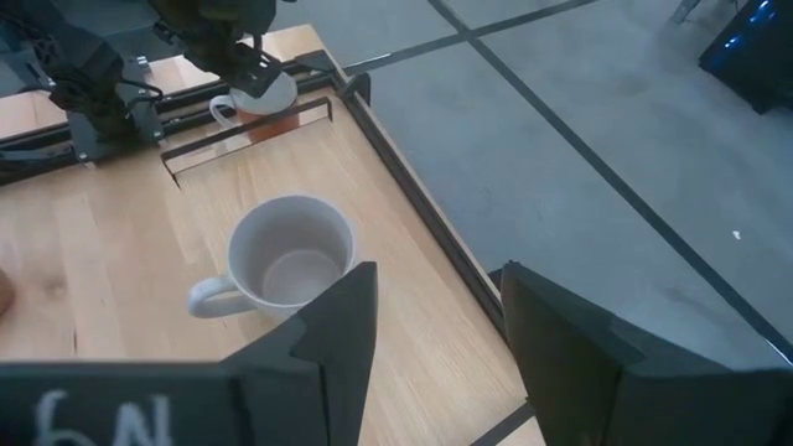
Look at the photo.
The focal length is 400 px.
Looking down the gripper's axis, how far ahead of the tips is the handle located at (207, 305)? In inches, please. 6.9
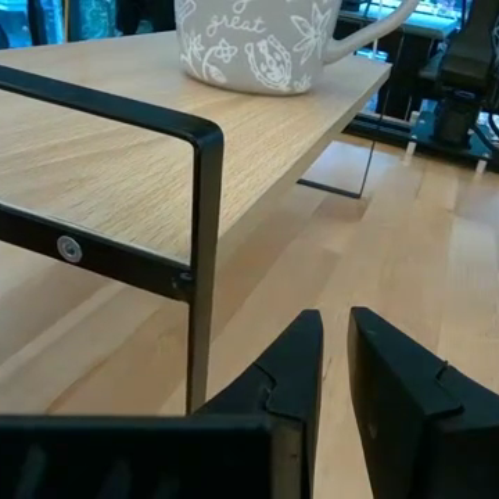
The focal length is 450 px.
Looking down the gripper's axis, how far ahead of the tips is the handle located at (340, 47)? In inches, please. 7.6
